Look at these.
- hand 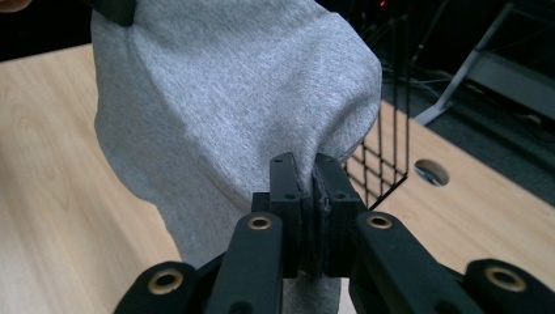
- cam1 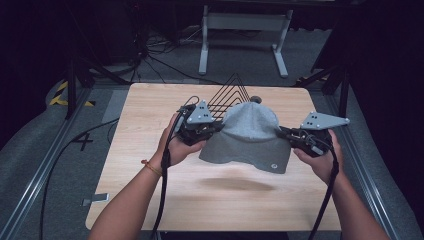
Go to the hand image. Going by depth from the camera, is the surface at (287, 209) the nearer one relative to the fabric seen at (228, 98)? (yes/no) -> yes
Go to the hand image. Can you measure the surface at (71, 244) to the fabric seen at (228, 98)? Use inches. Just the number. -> 9.4
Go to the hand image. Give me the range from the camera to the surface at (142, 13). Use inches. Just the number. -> 6.6
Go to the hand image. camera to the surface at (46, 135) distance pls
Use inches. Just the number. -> 14.0
